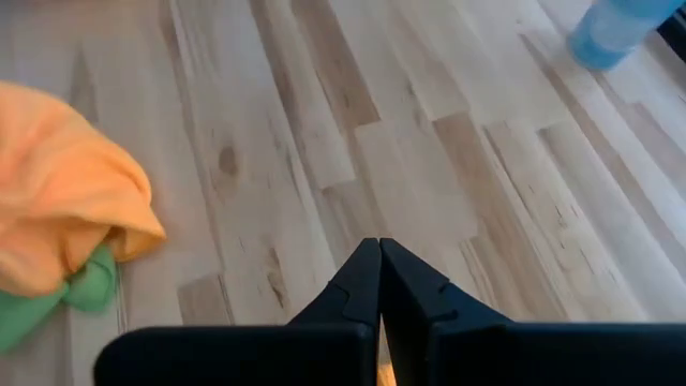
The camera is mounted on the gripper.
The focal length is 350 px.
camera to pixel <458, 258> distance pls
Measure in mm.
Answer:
296 millimeters
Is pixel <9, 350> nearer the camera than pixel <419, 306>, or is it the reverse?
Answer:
pixel <419, 306>
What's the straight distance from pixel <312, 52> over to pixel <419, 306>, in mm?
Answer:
361 millimeters
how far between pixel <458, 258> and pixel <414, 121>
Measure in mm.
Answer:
138 millimeters
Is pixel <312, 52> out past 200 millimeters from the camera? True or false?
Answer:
true
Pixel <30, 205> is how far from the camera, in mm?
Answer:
240 millimeters
